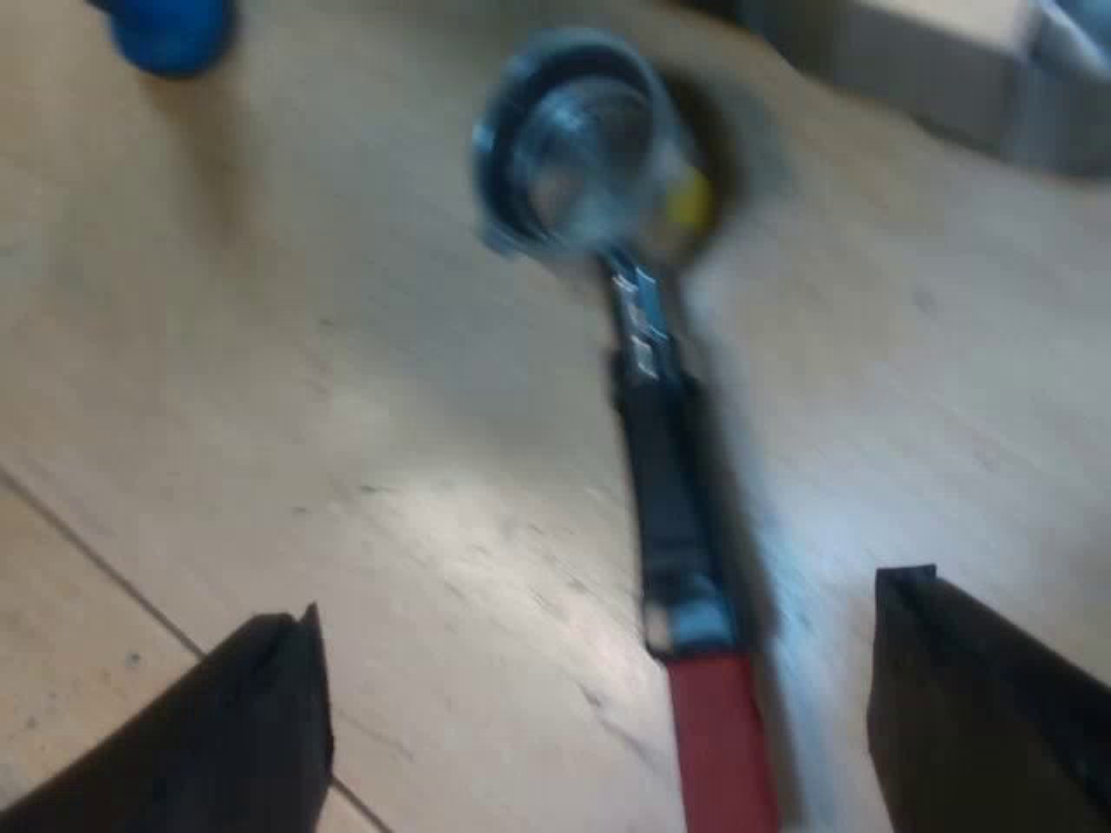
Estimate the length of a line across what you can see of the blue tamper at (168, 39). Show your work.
Real size ~ 4.0 cm
Opposite edges: (113, 39), (231, 39)
Size in the image = 231 - 113 = 118 px
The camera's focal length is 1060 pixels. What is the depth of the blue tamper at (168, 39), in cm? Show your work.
Depth = focal length * real size / size in the image = 1060 * 4.0 / 118 = 35.9 cm
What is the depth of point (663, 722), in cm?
29.5
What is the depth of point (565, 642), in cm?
30.9
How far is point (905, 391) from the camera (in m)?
0.28
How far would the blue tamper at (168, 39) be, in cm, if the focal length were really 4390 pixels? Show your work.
Depth = focal length * real size / size in the image = 4390 * 4.0 / 118 = 148.8 cm
